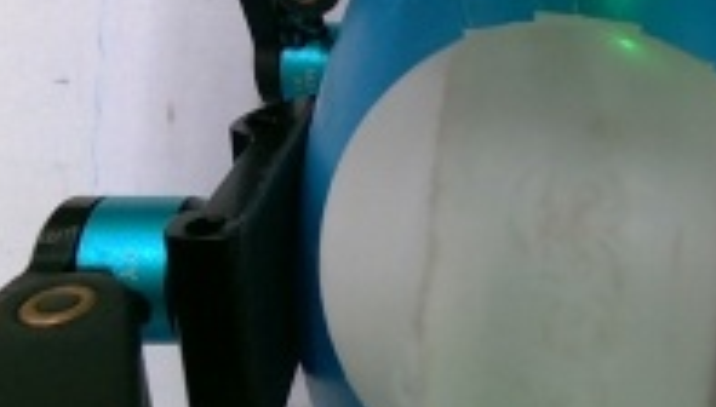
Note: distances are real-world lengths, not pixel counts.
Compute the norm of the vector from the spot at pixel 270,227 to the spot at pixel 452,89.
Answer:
The distance separating the spot at pixel 270,227 and the spot at pixel 452,89 is roughly 1.2 in.
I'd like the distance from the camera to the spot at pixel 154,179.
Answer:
The range from the camera to the spot at pixel 154,179 is 10.8 in.
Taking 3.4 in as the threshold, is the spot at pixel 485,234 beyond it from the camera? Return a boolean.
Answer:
false
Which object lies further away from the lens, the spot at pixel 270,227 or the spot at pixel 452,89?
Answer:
In this photo, of the spot at pixel 270,227 and the spot at pixel 452,89, the more distant one is the spot at pixel 270,227.
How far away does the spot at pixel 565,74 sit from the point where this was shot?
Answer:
The image puts the spot at pixel 565,74 at a depth of 2.4 in.
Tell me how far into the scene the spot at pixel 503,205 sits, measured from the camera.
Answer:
The spot at pixel 503,205 lies at roughly 2.3 in from the camera.
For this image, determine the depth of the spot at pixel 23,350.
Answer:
The spot at pixel 23,350 lies at roughly 2.7 in from the camera.
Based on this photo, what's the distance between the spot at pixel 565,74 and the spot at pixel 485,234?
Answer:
The spot at pixel 565,74 and the spot at pixel 485,234 sit about 0.6 in from each other.
